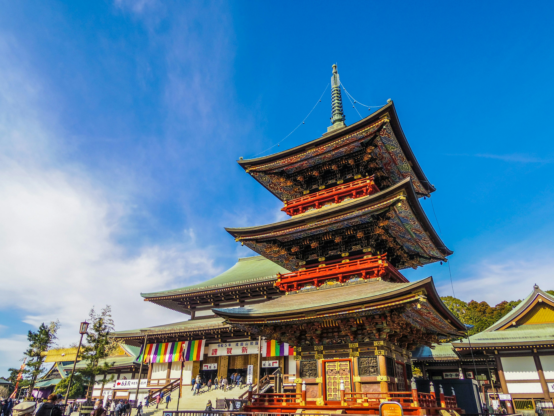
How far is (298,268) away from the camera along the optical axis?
19.8 m

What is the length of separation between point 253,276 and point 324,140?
16.4 m

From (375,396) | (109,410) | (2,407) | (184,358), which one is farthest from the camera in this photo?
(184,358)

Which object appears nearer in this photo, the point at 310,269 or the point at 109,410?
the point at 310,269

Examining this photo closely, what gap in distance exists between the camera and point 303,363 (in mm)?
16531

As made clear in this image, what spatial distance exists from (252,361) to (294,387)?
7785mm

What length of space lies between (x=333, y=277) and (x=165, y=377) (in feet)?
61.3

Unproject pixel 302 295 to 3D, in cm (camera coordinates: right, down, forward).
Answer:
(132, 447, 1783)

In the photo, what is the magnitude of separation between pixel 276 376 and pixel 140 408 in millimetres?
8410

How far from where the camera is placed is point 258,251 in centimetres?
2031

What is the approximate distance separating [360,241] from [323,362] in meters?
6.09

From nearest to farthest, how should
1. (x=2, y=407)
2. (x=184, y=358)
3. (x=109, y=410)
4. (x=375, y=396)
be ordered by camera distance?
(x=375, y=396), (x=2, y=407), (x=109, y=410), (x=184, y=358)

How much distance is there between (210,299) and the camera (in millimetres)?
30625

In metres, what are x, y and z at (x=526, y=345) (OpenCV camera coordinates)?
(16.65, 9.17, 23.19)

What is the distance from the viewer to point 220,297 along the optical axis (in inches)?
1191

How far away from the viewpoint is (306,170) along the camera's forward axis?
67.9ft

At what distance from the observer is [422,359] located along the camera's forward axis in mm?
26703

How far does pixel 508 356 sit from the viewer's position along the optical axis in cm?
2475

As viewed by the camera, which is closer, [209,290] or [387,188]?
[387,188]

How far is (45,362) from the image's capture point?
3741 centimetres

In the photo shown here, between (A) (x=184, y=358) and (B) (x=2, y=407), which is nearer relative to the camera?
(B) (x=2, y=407)

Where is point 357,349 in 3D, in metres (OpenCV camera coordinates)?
(3.57, 6.23, 15.36)

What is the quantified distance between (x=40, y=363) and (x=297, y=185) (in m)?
26.1
